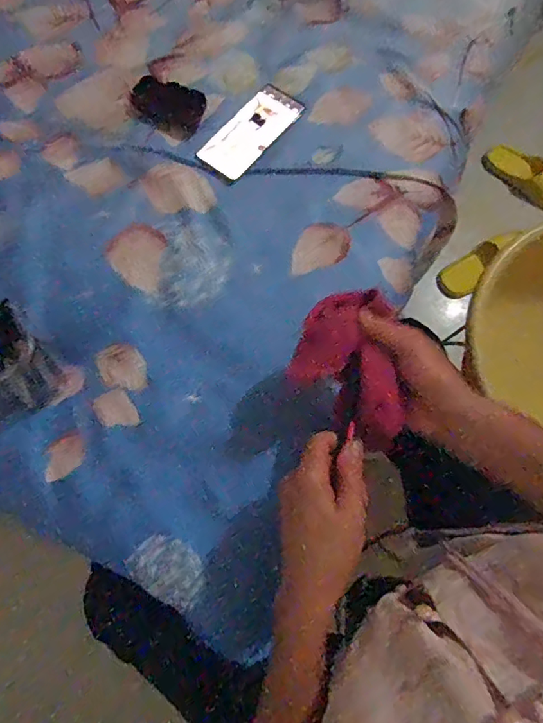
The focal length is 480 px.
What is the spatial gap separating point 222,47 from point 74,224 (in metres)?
0.360

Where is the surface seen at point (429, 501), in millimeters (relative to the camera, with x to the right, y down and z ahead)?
(130, 114, 408)

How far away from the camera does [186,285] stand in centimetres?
57.7

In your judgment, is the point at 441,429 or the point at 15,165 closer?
the point at 441,429

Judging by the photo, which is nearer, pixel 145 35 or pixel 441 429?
pixel 441 429

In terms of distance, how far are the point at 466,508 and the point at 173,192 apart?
0.502 metres

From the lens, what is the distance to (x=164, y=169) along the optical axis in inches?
24.84

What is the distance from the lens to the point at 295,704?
1.119 feet

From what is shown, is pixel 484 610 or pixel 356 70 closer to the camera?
pixel 484 610

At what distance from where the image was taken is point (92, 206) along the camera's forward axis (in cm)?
61.5

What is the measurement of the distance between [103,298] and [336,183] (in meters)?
0.336

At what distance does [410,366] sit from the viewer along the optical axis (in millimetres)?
437

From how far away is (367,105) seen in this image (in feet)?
2.141

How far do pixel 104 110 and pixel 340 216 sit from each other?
1.259 feet

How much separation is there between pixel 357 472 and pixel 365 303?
15.5 centimetres

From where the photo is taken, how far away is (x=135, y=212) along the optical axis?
61.2 cm

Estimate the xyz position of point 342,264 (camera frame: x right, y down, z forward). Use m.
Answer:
(0.090, -0.125, 0.602)

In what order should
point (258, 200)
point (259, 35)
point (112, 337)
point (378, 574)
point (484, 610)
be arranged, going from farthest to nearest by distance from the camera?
1. point (259, 35)
2. point (258, 200)
3. point (112, 337)
4. point (378, 574)
5. point (484, 610)

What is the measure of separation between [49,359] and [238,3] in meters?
0.616

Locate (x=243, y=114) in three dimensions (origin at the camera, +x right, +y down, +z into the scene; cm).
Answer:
(-4.0, -35.8, 66.0)

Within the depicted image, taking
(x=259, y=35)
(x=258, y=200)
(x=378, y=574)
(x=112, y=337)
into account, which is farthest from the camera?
(x=259, y=35)

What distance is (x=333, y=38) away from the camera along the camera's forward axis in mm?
692

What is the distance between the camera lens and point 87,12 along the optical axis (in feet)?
2.325
